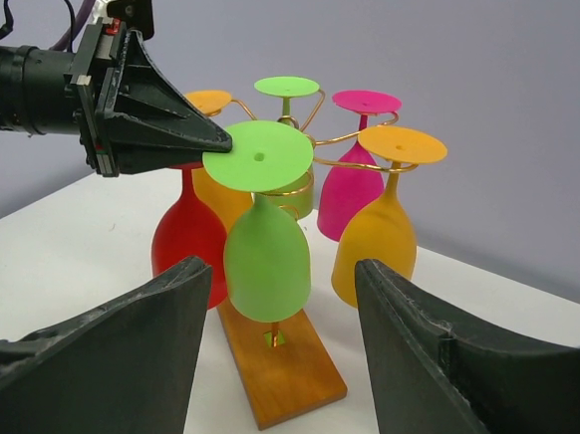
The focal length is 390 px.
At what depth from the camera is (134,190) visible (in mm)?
869

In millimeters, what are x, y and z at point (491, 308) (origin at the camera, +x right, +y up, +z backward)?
(333, -150, -643)

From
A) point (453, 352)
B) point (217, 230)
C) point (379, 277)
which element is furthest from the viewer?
point (217, 230)

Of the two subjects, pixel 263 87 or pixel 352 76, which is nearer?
pixel 263 87

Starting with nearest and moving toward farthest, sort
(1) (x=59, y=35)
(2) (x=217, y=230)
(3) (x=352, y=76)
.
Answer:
(2) (x=217, y=230)
(3) (x=352, y=76)
(1) (x=59, y=35)

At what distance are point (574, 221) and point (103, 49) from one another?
702 mm

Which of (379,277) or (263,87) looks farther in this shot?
(263,87)

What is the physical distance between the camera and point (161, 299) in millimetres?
96

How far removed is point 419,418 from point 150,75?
0.895ft

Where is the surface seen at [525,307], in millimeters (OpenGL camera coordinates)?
(392, -150, -647)

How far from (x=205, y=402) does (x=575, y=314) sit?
60.1cm

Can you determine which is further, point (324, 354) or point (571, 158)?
point (571, 158)

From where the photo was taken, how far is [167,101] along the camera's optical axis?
27.3 cm

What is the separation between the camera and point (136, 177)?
2.989 ft

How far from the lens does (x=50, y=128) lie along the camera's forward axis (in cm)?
26.6

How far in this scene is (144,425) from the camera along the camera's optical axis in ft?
0.272

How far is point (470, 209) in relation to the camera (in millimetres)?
711

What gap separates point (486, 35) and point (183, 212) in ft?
1.636

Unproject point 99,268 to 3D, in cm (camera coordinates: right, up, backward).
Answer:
(-32.7, -8.8, -66.7)

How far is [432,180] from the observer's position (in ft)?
2.367

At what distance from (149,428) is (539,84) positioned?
651 millimetres

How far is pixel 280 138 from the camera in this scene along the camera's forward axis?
276mm

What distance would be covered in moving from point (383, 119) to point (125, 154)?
0.273 metres
